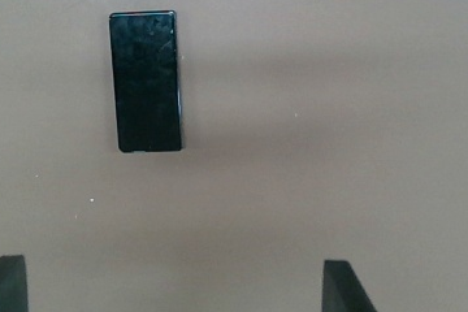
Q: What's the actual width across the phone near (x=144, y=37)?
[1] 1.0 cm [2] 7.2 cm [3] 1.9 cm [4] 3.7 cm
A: 2
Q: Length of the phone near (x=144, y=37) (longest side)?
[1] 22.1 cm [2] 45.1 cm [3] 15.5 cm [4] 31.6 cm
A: 3
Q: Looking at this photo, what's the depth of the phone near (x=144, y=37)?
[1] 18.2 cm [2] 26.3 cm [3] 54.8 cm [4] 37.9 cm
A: 3
